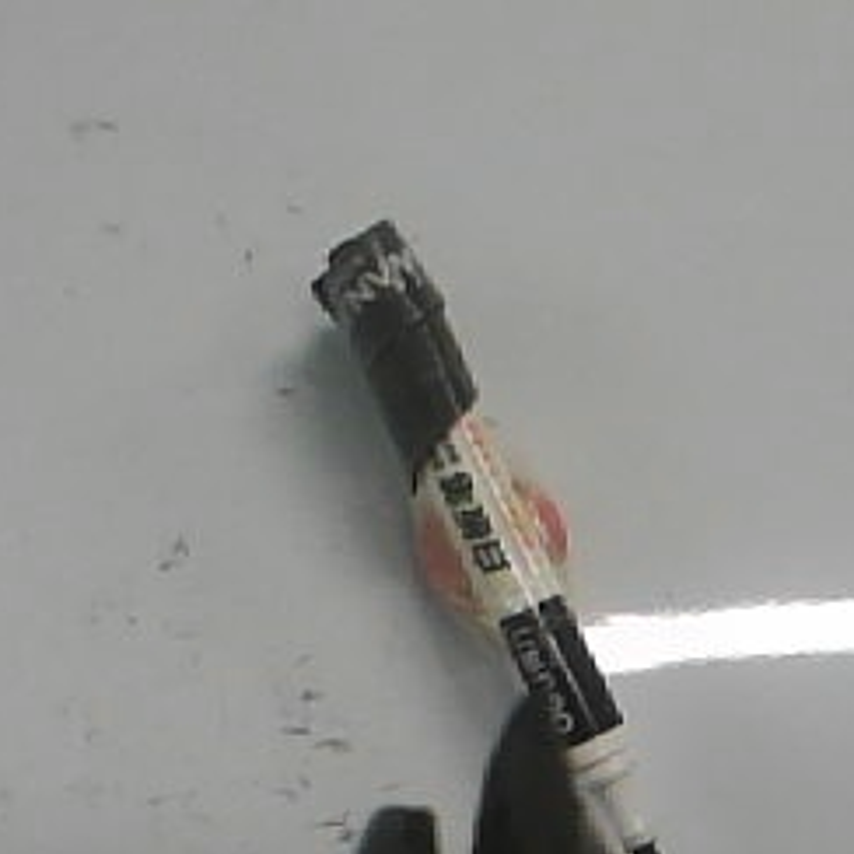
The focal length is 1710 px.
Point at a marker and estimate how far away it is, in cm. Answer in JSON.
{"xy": [379, 295], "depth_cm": 32.7}
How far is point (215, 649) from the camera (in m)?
0.349
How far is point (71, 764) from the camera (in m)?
0.345
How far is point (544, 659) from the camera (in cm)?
32.5
